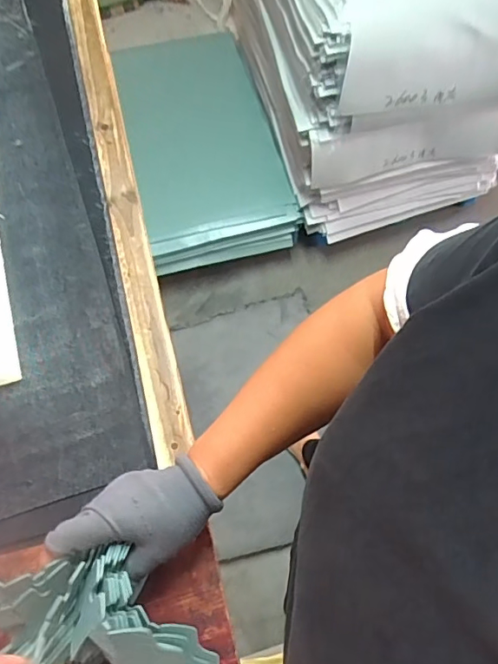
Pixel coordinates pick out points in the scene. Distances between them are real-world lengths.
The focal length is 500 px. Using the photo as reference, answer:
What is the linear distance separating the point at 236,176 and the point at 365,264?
18.74 inches

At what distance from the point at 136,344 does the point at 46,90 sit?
420mm

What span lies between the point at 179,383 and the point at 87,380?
0.312 ft

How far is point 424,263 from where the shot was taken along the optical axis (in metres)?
0.334

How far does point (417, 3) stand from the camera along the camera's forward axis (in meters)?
1.096

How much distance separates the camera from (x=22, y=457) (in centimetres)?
46.5

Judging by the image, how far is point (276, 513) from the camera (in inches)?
49.42

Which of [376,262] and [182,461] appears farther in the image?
[376,262]

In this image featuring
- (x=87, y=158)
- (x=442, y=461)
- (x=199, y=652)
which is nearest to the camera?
(x=442, y=461)

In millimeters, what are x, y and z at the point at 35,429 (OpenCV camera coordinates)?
(-198, 97, 480)

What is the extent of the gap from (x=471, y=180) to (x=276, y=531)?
3.801 ft

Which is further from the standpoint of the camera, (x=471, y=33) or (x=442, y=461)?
(x=471, y=33)

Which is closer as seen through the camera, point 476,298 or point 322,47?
point 476,298

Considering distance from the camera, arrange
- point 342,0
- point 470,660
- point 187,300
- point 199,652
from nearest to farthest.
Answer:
point 470,660 < point 199,652 < point 342,0 < point 187,300

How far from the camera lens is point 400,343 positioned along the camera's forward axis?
258 mm

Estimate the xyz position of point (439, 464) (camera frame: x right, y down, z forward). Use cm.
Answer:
(8.4, 5.9, 20.7)

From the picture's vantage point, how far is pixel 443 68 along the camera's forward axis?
3.951ft

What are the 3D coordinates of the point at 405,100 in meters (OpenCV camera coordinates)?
(0.367, -0.511, 1.227)

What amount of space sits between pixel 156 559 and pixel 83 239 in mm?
380

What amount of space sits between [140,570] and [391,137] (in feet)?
4.110

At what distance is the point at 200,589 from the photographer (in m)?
0.398

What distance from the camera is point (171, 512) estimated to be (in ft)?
1.160

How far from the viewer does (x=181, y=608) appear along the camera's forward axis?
39.3cm
